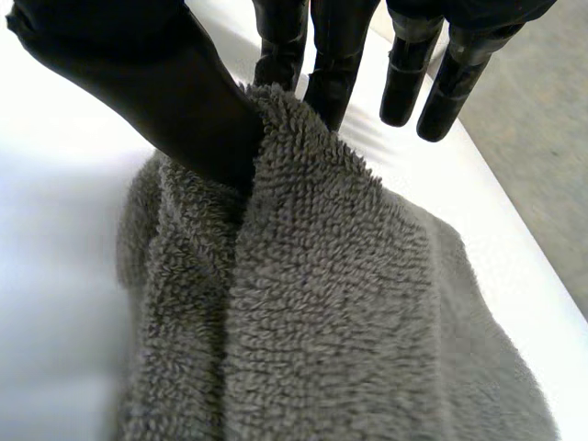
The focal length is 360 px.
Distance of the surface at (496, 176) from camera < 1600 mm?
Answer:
Yes.
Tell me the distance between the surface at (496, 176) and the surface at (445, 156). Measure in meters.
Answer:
About 0.194 m.
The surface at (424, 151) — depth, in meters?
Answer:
About 0.543 m.
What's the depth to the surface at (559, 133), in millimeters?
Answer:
About 637 mm.
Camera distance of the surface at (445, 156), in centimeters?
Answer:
About 58.8 cm.
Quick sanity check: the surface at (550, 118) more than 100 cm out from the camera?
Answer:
No.
